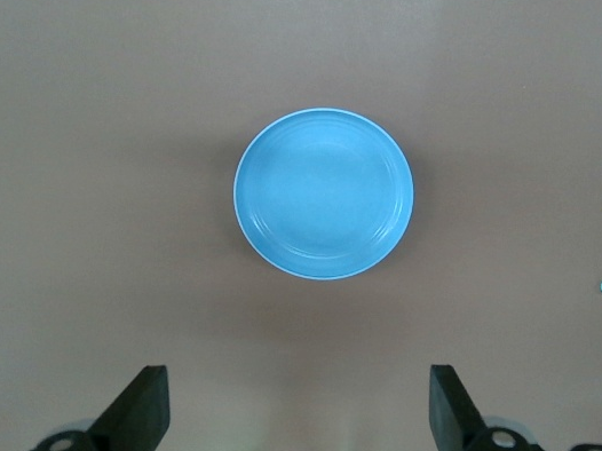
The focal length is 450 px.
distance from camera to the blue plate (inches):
19.9
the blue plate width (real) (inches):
7.7
